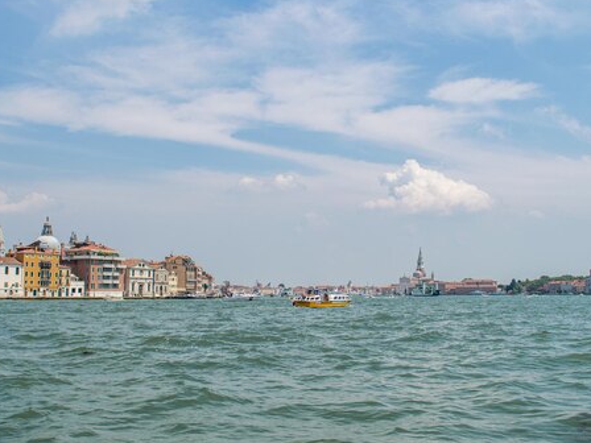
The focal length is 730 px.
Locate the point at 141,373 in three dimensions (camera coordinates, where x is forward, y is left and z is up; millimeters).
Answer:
(18729, 3871, -3843)

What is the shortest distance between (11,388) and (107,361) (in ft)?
17.8

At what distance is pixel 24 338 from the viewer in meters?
31.5

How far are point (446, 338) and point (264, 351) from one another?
9689 millimetres

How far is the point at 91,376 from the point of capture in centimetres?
1808

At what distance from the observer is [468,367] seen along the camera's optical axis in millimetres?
20078

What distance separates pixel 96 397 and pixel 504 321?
38.2m

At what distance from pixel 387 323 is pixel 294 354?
22.1 meters

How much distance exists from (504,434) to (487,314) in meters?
52.8

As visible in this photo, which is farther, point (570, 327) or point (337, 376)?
point (570, 327)

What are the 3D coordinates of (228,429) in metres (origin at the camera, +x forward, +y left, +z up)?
(12.06, 1.08, -3.38)

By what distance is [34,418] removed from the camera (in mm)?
12769

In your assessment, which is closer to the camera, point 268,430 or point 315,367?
point 268,430

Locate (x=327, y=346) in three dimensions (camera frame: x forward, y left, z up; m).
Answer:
(28.21, -1.24, -4.77)

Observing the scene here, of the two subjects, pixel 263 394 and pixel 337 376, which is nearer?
pixel 263 394

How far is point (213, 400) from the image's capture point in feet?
48.5

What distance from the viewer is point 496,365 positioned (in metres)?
20.4

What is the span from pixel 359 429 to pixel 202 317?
4847 centimetres

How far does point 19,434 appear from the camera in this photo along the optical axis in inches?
457

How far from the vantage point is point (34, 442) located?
1105 cm

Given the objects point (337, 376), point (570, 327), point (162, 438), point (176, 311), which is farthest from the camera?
point (176, 311)

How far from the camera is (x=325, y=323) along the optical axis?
4810cm

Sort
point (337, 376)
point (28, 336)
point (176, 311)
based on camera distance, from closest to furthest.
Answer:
point (337, 376)
point (28, 336)
point (176, 311)
